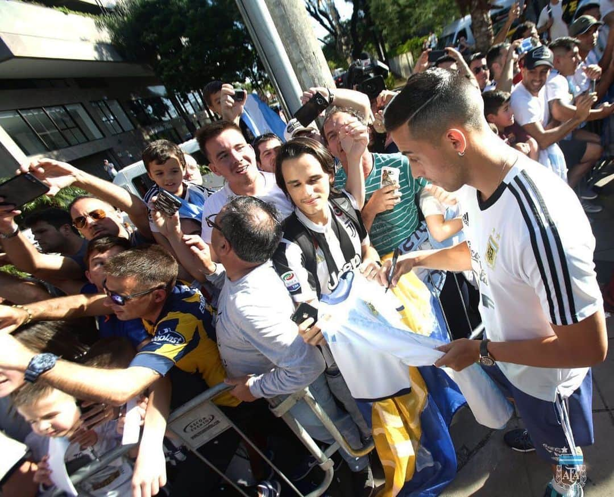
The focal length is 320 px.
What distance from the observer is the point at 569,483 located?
5.45 feet

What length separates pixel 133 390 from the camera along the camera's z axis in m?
1.50

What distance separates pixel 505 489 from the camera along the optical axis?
2031 millimetres

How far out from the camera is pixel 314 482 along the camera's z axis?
2305mm

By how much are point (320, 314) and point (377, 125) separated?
3.00 meters

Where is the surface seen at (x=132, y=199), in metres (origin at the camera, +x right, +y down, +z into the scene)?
(-1.48, -0.42, 2.74)

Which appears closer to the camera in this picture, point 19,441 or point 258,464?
point 19,441

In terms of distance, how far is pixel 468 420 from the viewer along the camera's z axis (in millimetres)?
2480

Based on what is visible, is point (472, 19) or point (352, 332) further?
point (472, 19)

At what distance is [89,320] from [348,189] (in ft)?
7.05

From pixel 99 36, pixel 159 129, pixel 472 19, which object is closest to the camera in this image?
pixel 472 19

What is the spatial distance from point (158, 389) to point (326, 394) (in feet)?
3.30

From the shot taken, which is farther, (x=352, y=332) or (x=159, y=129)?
(x=159, y=129)

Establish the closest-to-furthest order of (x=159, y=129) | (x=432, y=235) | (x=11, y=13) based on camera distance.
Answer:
(x=432, y=235) → (x=11, y=13) → (x=159, y=129)

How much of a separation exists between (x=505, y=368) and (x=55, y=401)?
86.2 inches

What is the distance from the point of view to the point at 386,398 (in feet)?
5.42

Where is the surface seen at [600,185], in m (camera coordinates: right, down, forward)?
(4.29, -0.93, 4.72)

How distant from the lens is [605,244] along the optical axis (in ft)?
11.9

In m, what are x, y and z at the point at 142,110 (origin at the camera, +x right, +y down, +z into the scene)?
(-14.42, -12.17, 28.42)

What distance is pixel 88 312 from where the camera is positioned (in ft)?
7.13

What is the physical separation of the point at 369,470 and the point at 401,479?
64 centimetres

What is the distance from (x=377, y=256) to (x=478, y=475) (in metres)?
1.59

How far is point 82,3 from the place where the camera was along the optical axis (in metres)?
23.5
